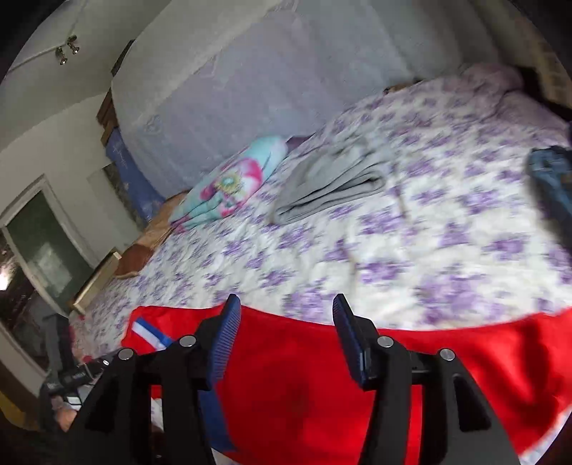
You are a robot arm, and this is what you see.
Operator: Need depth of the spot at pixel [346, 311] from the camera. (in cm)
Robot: Roughly 10 centimetres.
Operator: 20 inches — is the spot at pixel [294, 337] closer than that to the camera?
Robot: yes
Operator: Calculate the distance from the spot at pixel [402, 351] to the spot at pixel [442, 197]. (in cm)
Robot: My estimate is 30 centimetres.
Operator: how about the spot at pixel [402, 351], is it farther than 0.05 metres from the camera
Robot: yes
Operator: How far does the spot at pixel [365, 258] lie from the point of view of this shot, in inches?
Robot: That's 11 inches.
